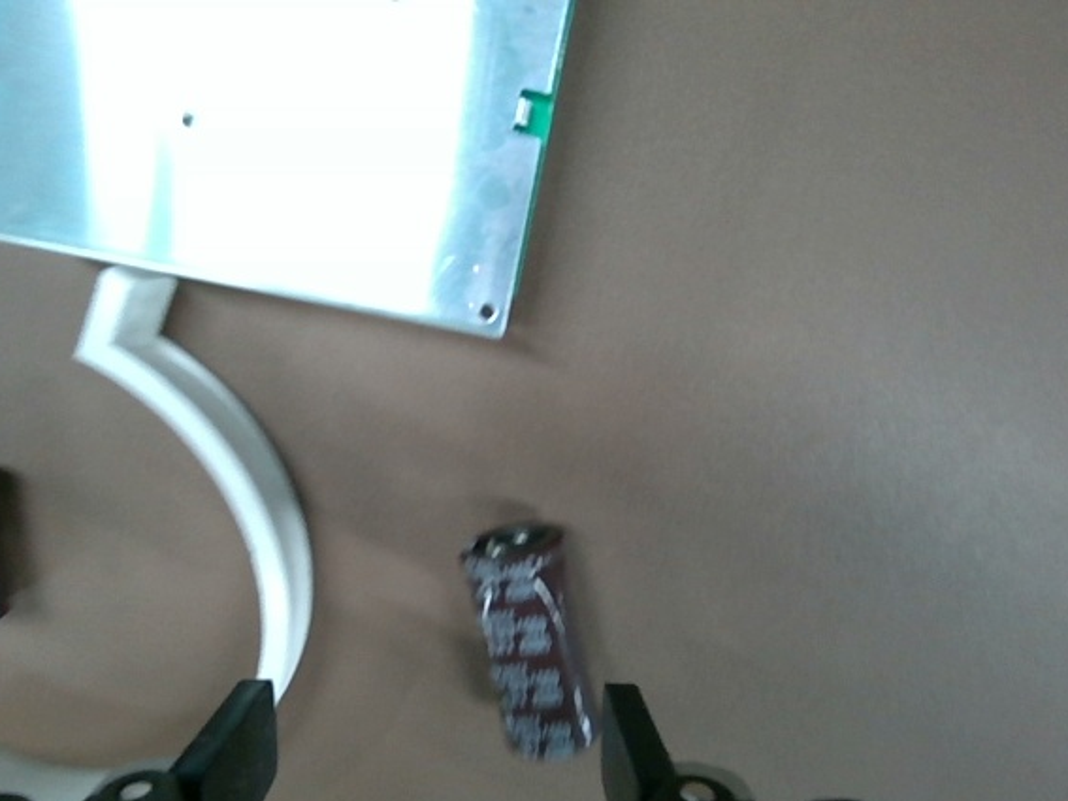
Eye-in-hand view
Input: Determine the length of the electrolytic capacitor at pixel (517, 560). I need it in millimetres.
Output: 67 millimetres
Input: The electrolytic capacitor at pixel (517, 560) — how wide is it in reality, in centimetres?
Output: 2.4 centimetres
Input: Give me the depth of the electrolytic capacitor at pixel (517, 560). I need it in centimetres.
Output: 19.9 centimetres
